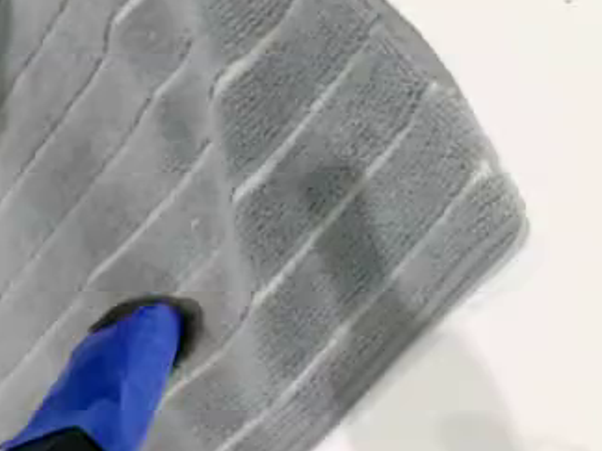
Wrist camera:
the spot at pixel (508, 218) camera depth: 220 mm
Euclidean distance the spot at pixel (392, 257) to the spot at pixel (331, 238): 18 mm
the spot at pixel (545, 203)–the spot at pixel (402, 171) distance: 37 mm
